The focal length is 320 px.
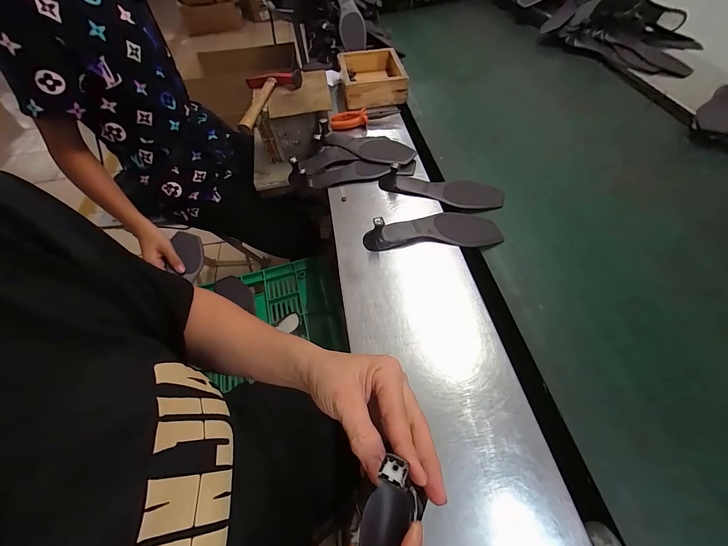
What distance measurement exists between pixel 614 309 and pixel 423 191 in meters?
0.35

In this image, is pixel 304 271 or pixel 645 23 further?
pixel 645 23

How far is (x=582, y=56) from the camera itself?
0.93 m

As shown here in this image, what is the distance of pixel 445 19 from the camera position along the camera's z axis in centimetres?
127.5

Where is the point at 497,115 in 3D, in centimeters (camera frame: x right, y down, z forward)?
(36.8, -43.6, 87.8)

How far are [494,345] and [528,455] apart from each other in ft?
0.42

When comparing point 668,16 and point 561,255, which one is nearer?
point 561,255

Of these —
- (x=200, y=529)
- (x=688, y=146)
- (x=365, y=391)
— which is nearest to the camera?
(x=200, y=529)

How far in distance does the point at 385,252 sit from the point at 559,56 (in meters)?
0.96

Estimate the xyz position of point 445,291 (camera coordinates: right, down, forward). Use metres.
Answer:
(0.117, 0.026, 0.460)

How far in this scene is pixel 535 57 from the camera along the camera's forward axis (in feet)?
3.29

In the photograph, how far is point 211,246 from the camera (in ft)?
4.99

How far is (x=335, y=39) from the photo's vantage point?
0.95 m

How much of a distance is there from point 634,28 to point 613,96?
0.32 metres

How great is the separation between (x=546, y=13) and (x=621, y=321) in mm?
1176

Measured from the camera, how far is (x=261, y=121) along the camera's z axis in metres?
0.79

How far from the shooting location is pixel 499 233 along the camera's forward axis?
1.790ft

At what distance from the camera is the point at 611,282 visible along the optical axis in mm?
493

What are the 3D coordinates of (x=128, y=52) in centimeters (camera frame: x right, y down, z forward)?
(-47.7, -44.8, 64.5)

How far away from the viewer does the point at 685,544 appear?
31.0 centimetres

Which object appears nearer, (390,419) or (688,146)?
(390,419)

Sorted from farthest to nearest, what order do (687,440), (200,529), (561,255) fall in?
(561,255) → (687,440) → (200,529)

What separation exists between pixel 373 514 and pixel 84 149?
0.91m
